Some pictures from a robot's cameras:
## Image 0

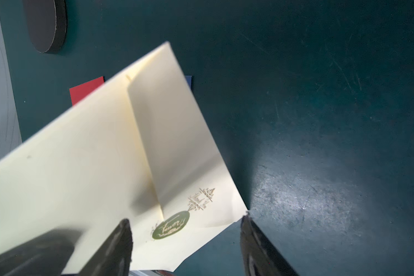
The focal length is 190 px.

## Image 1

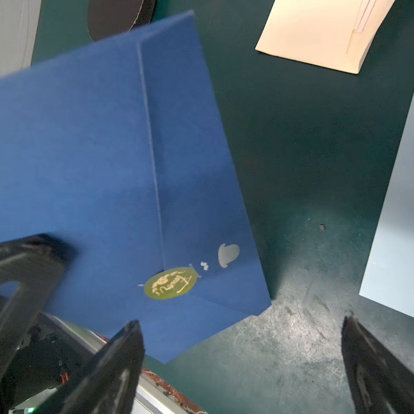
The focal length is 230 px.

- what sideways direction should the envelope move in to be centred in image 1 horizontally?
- Right
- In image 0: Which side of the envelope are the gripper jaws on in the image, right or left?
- Right
